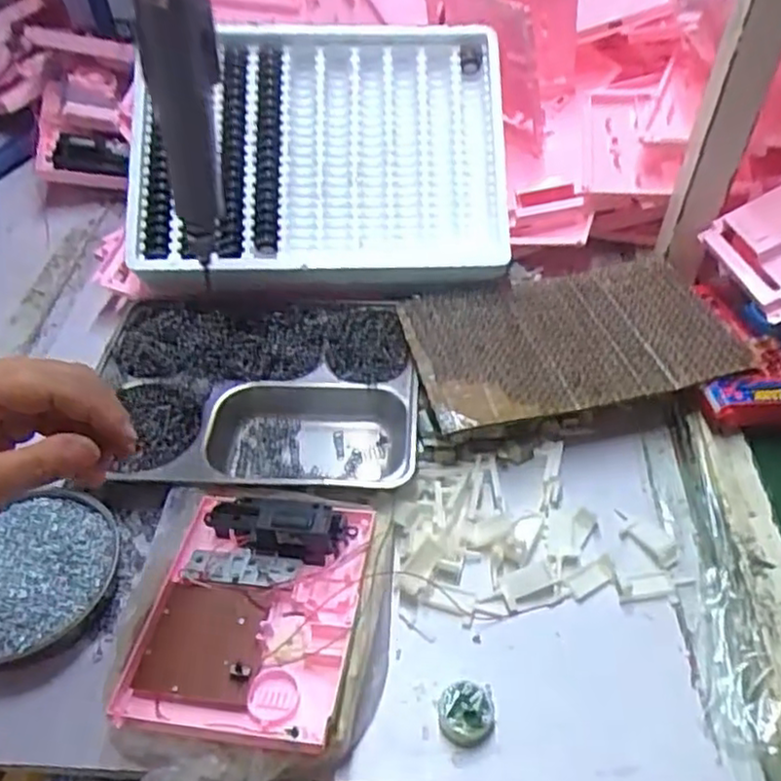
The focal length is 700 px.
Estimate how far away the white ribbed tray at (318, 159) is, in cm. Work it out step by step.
Endpoints: (130, 159), (506, 159)
Actual span ≈ 35.3 cm
Apparent span = 506 - 130 = 376 px
Depth = focal length × actual span / apparent span = 700 × 35.3 / 376 = 65.7 cm
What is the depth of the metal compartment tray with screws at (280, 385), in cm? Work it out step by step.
Endpoints: (103, 375), (416, 377)
Actual span ≈ 27.0 cm
Apparent span = √((416 - 103)² + (377 - 375)²) = 313 px
Depth = focal length × actual span / apparent span = 700 × 27.0 / 313 = 60.4 cm
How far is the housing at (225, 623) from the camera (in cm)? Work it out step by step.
Endpoints: (269, 496), (217, 740)
Actual span ≈ 16.0 cm
Apparent span = √((269 - 217)² + (740 - 496)²) = 249 px
Depth = focal length × actual span / apparent span = 700 × 16.0 / 249 = 45.0 cm
